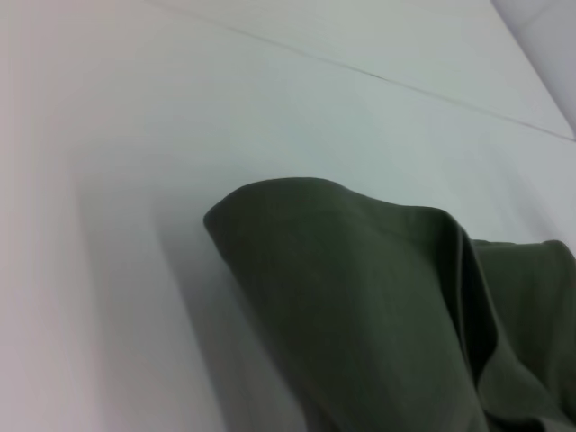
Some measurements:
What's the length of the vector from the point at column 60, row 135 to the point at column 140, row 382? (Unit: mm) 107 mm
How much distance lies between the point at column 460, row 35 and the point at column 134, row 290, point to point? (Unit: mm) 589 mm
Looking at this photo, is the point at column 297, row 18 farther from the camera than the point at column 194, row 354? yes
Measure the straight-line distance from the point at column 297, row 18 to the point at column 54, row 150. (Unit: mm) 257 mm
